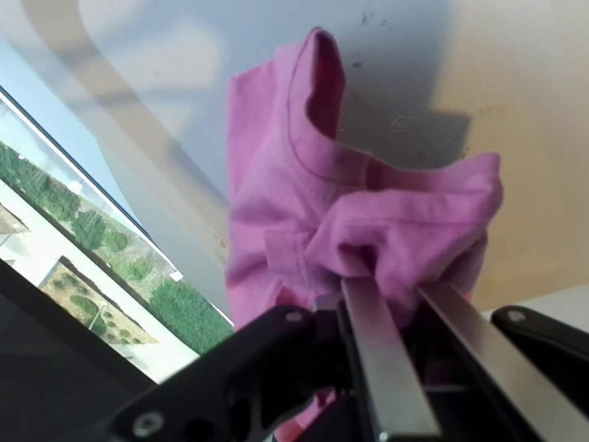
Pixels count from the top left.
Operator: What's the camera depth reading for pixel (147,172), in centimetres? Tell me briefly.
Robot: 29.2 cm or so.
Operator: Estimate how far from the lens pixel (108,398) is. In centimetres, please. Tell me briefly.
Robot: The camera is 103.6 cm from pixel (108,398).
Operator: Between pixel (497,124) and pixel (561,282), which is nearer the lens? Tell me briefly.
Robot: Pixel (497,124), by the look of it.
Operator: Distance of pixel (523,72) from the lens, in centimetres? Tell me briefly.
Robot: Estimated at 22.3 cm.
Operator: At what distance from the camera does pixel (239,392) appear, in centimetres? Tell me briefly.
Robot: Estimated at 9.1 cm.
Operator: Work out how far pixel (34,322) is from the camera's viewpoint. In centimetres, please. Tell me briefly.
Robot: That's 93.3 cm.
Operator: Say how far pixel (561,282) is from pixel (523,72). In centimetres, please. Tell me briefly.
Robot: roughly 14.8 cm
